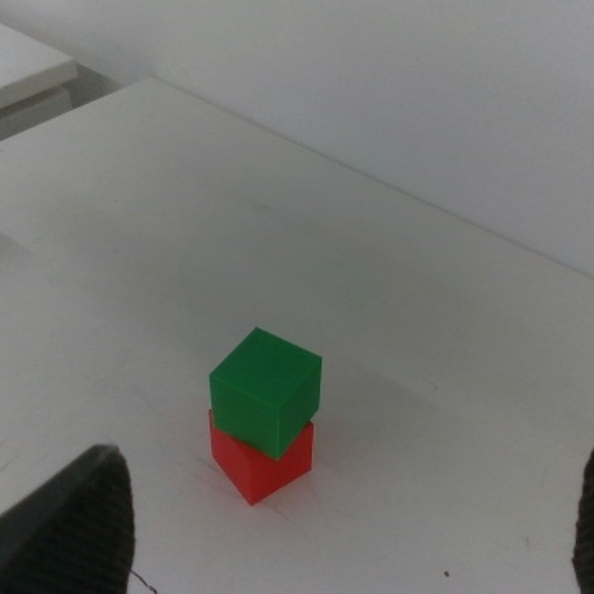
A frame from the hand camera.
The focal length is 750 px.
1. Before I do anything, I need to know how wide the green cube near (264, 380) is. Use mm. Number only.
66
